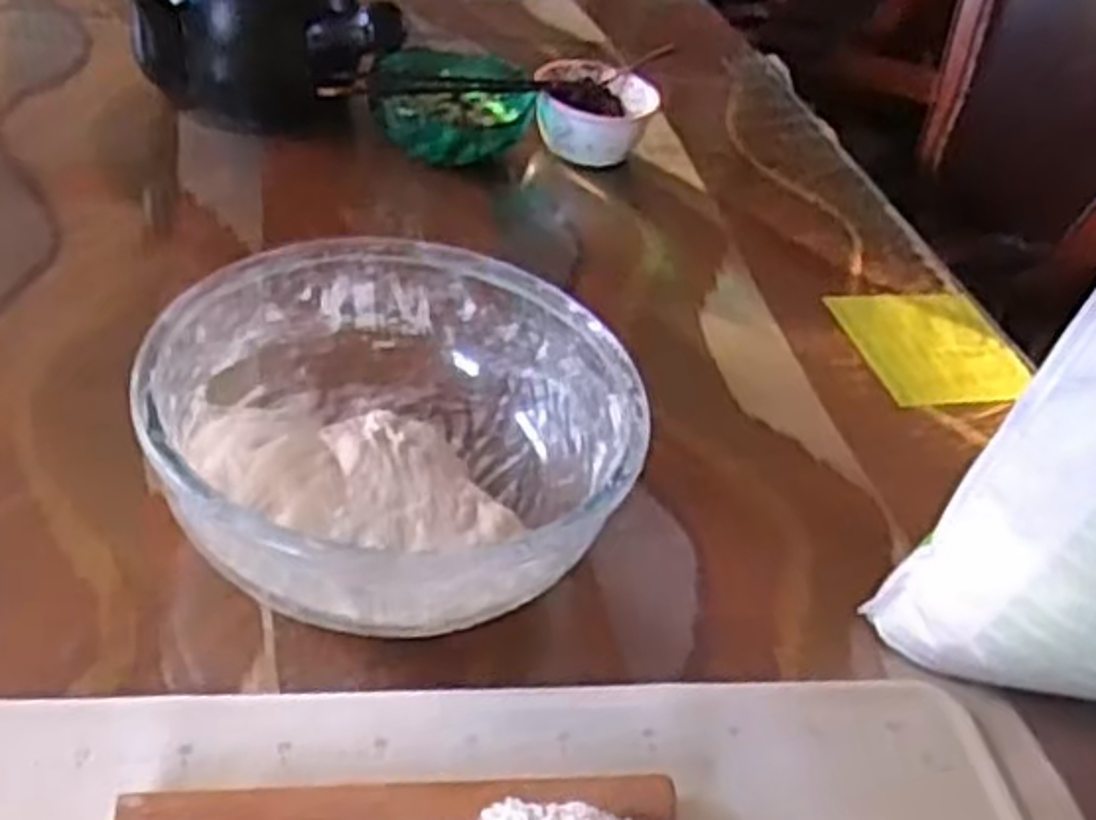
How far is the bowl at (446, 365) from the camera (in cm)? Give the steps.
Edges: (132, 422), (652, 425)
Real span ≈ 31.6 cm
Span in pixels = √((652 − 132)² + (425 − 422)²) = 520 px
Focal length ≈ 1170 px
Distance = focal length × real span / span in pixels = 1170 × 31.6 / 520 = 71.1 cm
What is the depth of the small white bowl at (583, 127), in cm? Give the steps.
Edges: (535, 105), (661, 105)
Real span ≈ 12.5 cm
Span in pixels = 661 − 535 = 126 px
Distance = focal length × real span / span in pixels = 1170 × 12.5 / 126 = 116.1 cm
